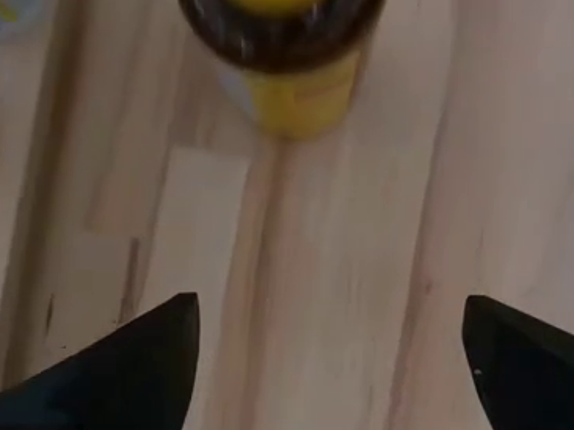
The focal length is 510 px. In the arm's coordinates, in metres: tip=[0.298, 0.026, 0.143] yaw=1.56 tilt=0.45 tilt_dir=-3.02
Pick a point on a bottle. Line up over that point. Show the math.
Bottle: pixel (284, 25)
Spot straight below the gripper: (335, 301)
Offset right in the image: about -0.015 m
Offset up in the image: about 0.085 m
Image right, in the arm's axes = (cos(yaw), sin(yaw)) = (cos(1.56), sin(1.56)) = (0.011, 1.000)
Image up, in the arm's axes = (-sin(yaw), cos(yaw)) = (-1.000, 0.011)
Move = offset right * image right + offset up * image up = -0.015 * (0.011, 1.000) + 0.085 * (-1.000, 0.011) = (-0.085, -0.014) m
Goal = tip + move = (0.298, 0.026) + (-0.085, -0.014) = (0.213, 0.012) m
Length of the move = sqrt((-0.085)^2 + (-0.014)^2) = 0.086 m
Lined up before the move (within 0.02 m)? 0.086 >= 0.02, so no
